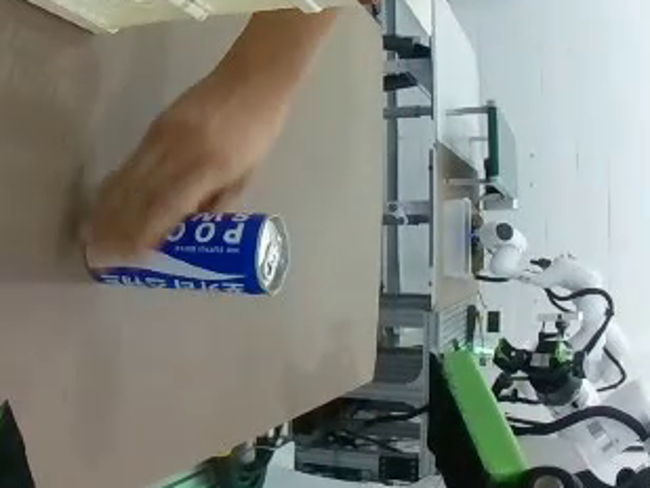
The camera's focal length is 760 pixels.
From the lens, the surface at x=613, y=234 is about 15 feet away.
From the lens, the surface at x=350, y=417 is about 10 feet away.
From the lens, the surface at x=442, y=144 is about 9 feet away.
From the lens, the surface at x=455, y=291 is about 10 feet away.
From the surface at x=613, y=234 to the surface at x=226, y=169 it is 14 feet.
